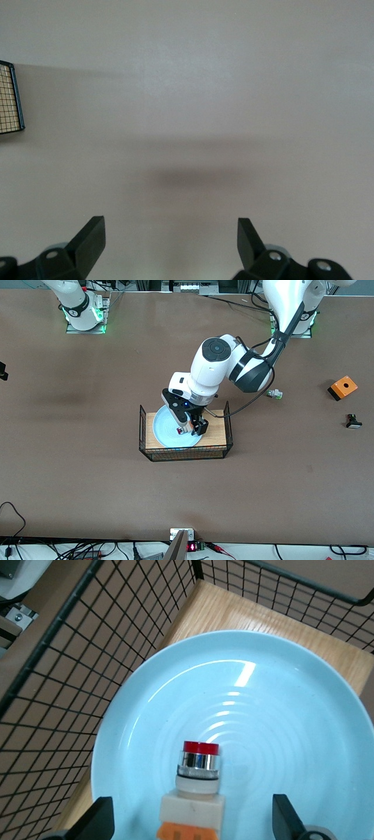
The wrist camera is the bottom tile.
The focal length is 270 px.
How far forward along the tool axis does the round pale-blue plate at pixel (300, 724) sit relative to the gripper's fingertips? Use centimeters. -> Around 2.2 cm forward.
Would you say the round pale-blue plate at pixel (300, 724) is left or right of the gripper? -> Easy: right.
